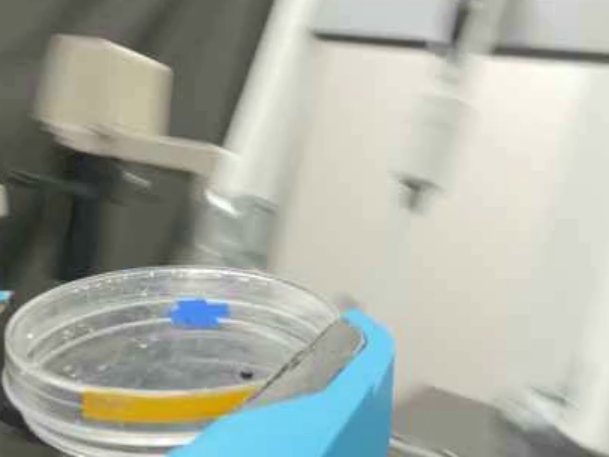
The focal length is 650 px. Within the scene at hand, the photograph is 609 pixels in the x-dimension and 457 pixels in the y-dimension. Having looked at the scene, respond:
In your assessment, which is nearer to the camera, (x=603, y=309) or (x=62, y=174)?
(x=603, y=309)

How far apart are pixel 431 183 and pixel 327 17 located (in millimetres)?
152

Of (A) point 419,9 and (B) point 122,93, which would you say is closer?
(A) point 419,9

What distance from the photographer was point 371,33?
0.446 meters

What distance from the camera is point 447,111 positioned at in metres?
0.395

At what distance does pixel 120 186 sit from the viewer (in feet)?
1.965

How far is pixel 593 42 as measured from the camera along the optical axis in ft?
1.229

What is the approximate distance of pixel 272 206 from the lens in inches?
19.21

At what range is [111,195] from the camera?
1.954 ft

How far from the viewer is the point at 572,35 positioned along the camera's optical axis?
381 mm

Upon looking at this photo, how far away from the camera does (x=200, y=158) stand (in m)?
0.510

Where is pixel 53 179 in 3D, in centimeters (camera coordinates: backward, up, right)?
(-58.7, 4.1, -21.1)

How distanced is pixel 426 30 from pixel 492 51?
45 millimetres

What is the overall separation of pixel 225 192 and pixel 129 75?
0.643 ft

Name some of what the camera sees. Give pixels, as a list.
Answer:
- petri dish (116, 300)

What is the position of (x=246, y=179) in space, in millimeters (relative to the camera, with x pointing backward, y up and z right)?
(-465, 34, -40)

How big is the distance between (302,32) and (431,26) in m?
0.099
